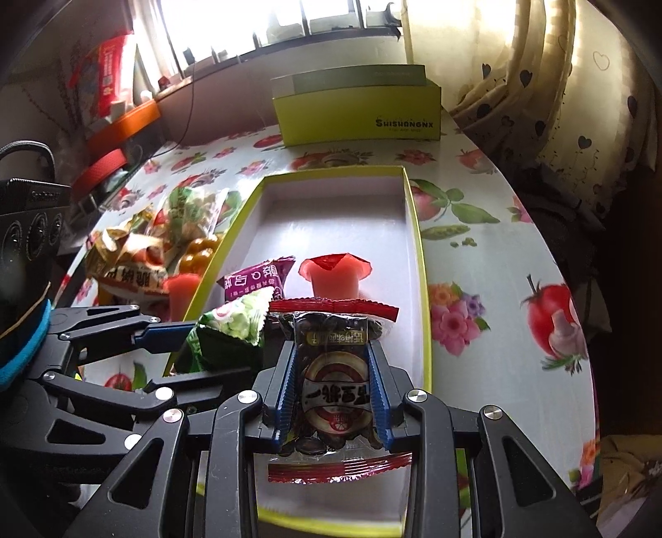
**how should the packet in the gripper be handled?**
squeeze it gently from the sides so the wrapper doesn't burst and the contents don't get crushed.

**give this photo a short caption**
robot gripper sorting snacks into a box

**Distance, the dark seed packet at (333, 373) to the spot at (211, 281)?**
approximately 12.7cm

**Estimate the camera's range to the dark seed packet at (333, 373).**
approximately 10.6cm

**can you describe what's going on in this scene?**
a black robot gripper is holding a wrapped snack packet over a shallow white box with a yellow-green rim. the box sits on a table with a fruit and flower print cloth, and more snacks are piled to the left. a window and a heart-patterned curtain are in the background.

